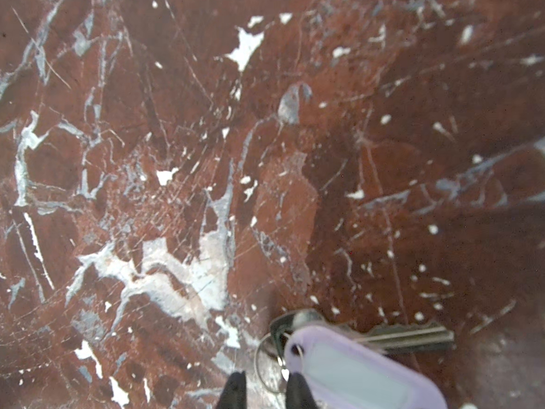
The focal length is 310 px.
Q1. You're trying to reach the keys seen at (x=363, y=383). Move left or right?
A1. Right

